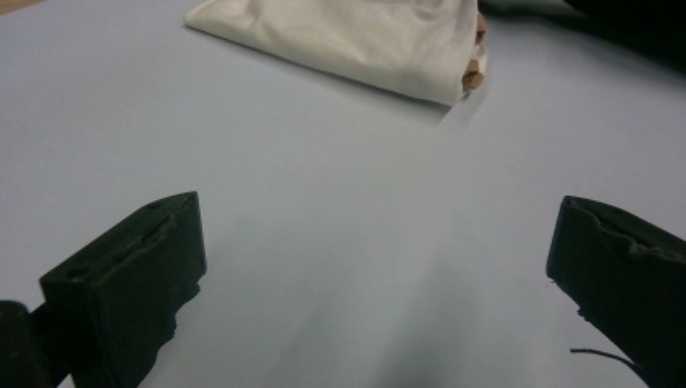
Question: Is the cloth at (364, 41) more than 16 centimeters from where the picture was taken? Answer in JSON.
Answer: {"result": true}

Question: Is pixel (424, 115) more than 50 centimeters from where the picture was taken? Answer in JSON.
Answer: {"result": false}

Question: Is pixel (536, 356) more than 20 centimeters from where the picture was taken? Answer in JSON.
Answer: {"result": false}

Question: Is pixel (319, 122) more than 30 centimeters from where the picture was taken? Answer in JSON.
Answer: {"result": false}

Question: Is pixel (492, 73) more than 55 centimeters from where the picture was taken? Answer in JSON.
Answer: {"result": false}

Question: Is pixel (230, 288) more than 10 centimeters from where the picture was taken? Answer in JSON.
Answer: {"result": true}

